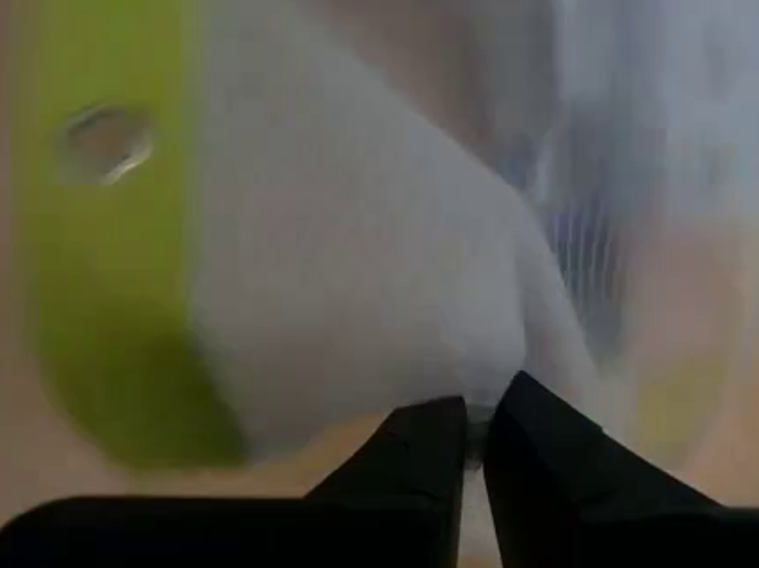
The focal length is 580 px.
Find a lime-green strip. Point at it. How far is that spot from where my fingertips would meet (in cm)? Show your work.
Where the fingertips would meet: pixel (469, 378), depth ≈ 10.9 cm
Lime-green strip: pixel (107, 241), depth ≈ 14.3 cm
Ahead = object depth - fingertip depth = 14.3 - 10.9 = 3.4 cm
Right of the fingertips ≈ -8.6 cm
Down from the fingertips ≈ -2.8 cm
Distance = √(ahead² + right² + down²) = √(3.4² + (-8.6)² + (-2.8)²) = 9.7 cm
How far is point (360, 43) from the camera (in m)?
0.162
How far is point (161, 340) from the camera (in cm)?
14.8
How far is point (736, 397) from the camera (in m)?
0.240
